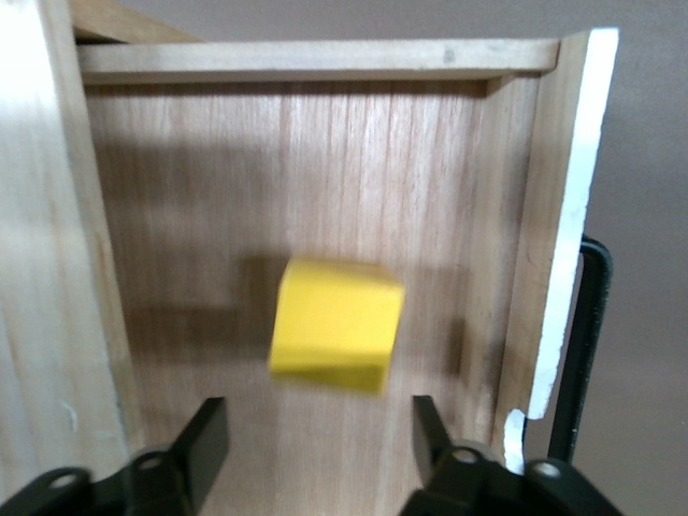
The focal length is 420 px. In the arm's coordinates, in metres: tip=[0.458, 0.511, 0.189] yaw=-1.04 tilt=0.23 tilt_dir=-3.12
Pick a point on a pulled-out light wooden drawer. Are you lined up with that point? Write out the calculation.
Pulled-out light wooden drawer: pixel (323, 183)
Spot straight below the gripper: (323, 394)
Gap right in the image ≈ -0.006 m
Gap up in the image ≈ 0.080 m
Image right, in the arm's axes = (cos(yaw), sin(yaw)) = (cos(-1.04), sin(-1.04)) = (0.506, -0.862)
Image up, in the arm's axes = (-sin(yaw), cos(yaw)) = (0.862, 0.506)
Move = gap right · image right + gap up · image up = -0.006 · (0.506, -0.862) + 0.080 · (0.862, 0.506) = (0.066, 0.046) m
Target = tip + move = (0.458, 0.511) + (0.066, 0.046) = (0.524, 0.557) m
Distance to move = √(0.066² + 0.046²) = 0.080 m
Lined up (within 0.02 m)? 0.080 ≥ 0.02, so no
